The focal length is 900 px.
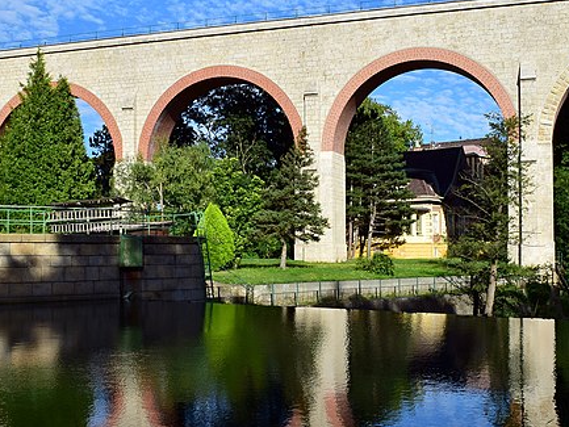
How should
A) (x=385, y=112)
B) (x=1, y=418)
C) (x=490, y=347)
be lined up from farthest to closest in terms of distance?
(x=385, y=112), (x=490, y=347), (x=1, y=418)

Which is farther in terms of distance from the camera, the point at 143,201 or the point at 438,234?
the point at 438,234

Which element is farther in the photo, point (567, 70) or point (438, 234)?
point (438, 234)

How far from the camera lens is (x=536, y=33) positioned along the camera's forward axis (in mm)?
35227

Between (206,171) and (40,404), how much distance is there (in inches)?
1187

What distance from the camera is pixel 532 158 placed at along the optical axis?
3508 centimetres

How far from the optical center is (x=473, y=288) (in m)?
30.1

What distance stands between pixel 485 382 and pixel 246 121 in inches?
1766

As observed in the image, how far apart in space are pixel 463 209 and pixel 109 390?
79.8ft

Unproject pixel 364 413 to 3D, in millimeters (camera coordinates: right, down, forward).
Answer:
(701, 1751, 7915)

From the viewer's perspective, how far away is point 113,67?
136 ft

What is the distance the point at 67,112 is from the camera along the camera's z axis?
36955 mm

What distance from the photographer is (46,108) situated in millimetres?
36116

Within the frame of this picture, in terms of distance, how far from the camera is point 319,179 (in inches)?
1506

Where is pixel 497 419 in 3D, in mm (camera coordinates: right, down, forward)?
(1782, 1729, 7613)

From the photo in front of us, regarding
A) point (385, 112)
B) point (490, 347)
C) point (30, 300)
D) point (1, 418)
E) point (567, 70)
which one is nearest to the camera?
point (1, 418)

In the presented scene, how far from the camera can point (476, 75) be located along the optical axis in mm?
36170

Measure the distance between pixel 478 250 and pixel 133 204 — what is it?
46.6 ft

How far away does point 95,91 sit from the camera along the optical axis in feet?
137

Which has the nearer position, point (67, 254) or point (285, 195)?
point (67, 254)

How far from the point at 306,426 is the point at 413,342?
6.18 meters

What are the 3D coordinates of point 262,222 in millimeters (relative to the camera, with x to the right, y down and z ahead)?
(-946, 389, 37995)

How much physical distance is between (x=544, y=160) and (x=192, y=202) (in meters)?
13.9
